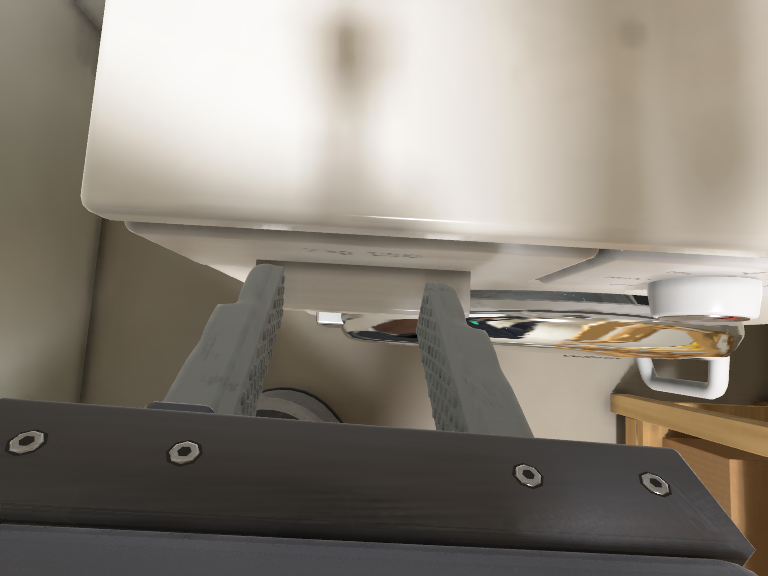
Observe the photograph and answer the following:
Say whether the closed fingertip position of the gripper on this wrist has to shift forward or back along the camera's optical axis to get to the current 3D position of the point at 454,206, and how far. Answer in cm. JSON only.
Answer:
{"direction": "forward", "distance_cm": 2.0}

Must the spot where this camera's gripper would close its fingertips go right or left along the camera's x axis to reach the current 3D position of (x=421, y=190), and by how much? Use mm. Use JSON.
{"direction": "right", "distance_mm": 25}

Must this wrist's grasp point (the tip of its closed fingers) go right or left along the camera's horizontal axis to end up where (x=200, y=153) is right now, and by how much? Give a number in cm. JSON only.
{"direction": "left", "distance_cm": 6.0}

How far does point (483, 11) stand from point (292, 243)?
0.125 metres

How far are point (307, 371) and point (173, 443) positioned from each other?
3.165 ft

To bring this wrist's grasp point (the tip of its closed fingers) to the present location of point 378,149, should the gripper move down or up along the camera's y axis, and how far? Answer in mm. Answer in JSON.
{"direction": "up", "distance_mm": 58}

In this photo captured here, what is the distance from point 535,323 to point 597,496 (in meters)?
0.315

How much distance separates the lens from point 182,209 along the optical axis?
0.181 m

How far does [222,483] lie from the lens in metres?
0.063

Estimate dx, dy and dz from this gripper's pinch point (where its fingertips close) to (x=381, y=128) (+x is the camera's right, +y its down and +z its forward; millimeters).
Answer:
(10, -67, 22)

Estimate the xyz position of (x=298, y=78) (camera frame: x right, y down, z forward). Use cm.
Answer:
(-3.4, -8.3, 18.7)

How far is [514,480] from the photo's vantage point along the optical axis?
0.070 metres

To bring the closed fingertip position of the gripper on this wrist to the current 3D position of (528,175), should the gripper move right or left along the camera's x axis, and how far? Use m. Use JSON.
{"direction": "right", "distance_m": 0.068}

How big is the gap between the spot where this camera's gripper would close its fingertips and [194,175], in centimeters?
8.0

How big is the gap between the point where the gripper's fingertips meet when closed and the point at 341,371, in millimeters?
871

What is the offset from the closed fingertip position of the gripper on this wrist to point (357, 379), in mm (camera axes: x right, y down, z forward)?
(-46, 192, 848)

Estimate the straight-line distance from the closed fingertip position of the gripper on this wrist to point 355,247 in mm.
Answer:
56

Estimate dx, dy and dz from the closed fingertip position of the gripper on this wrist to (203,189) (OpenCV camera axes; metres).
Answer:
(-0.058, -0.042, 0.017)

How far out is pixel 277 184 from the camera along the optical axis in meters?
0.182

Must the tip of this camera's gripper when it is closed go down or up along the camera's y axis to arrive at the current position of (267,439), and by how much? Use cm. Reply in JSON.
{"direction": "down", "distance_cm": 1.9}
